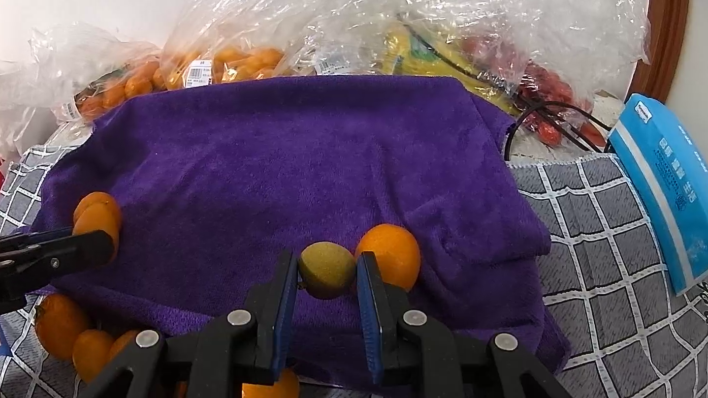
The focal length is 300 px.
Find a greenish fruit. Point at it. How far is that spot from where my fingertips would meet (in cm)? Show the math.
Where the fingertips would meet: at (329, 267), depth ≈ 12.9 cm
Greenish fruit: at (326, 270), depth ≈ 11.4 cm
Ahead = object depth − fingertip depth = 11.4 − 12.9 = -1.5 cm
Right of the fingertips ≈ -0.1 cm
Down from the fingertips ≈ -0.3 cm
Total distance = √(ahead² + right² + down²) = √((-1.5)² + (-0.1)² + (-0.3)²) = 1.5 cm
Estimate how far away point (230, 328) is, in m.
0.072
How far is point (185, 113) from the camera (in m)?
0.266
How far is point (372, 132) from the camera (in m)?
0.235
